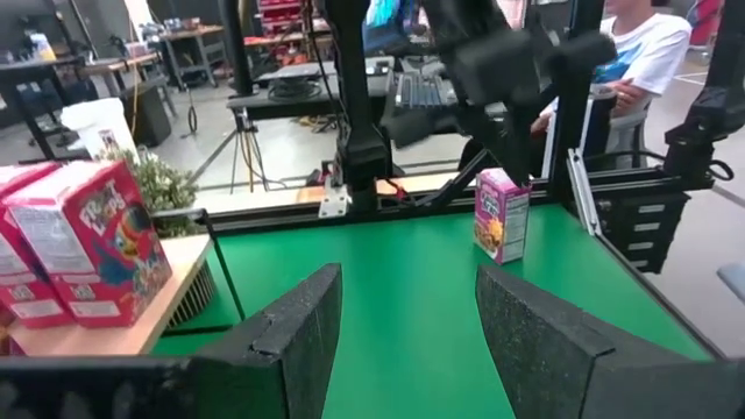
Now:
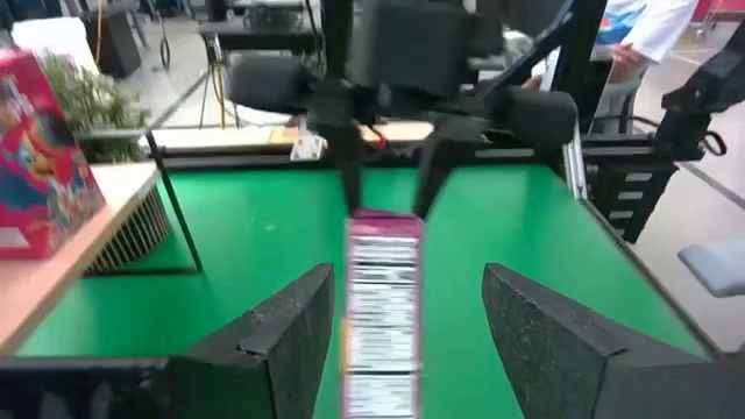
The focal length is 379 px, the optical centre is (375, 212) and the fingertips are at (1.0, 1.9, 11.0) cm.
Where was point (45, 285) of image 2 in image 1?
[134, 346]
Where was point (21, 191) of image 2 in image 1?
[116, 270]
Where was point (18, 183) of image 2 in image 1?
[114, 264]
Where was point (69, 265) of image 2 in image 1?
[151, 328]
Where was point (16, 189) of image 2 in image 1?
[113, 269]
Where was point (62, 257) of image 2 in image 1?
[144, 322]
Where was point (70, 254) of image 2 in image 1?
[150, 318]
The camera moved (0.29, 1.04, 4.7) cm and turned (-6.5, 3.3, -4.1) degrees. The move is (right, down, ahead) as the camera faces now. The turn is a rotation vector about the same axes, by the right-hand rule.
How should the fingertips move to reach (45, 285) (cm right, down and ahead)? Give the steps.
Same point in image 1: (134, 346)
Lens distortion: small
Corrected for the turn = (134, 346) rotated by (6.5, -3.3, 4.1) degrees = (103, 285)
Disparity in x = 103 - 45 = 58 px
Pixels from centre = 103 - 375 = -272 px
Depth = (focal length * move right - pixels from centre * move ahead) / disparity = (379 * 0.29 - (-272) * 4.7) / 58 = (109.91 - (-1278.4)) / 58 = 1388.31 / 58 = 23.9 cm
Right of the camera ~ -21.1 cm
Down from the camera ~ 4.7 cm
From the fingertips = (right, down, depth) - fingertips = (-21.1, 4.7, 23.9) - (1.0, 1.9, 11.0) = (-22.1, 2.8, 12.9) cm
Between the fingers? no
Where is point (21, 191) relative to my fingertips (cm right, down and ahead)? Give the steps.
Same point in image 1: (116, 270)
Lens distortion: small
Corrected for the turn = (116, 270) rotated by (6.5, -3.3, 4.1) degrees = (83, 208)
Disparity in x = 83 - 21 = 62 px
Pixels from centre = 83 - 375 = -292 px
Depth = (focal length * move right - pixels from centre * move ahead) / disparity = (379 * 0.29 - (-292) * 4.7) / 62 = (109.91 - (-1372.4)) / 62 = 1482.31 / 62 = 23.9 cm
Right of the camera ~ -22.7 cm
Down from the camera ~ -1.4 cm
From the fingertips = (right, down, depth) - fingertips = (-22.7, -1.4, 23.9) - (1.0, 1.9, 11.0) = (-23.7, -3.3, 12.9) cm
Between the fingers? no
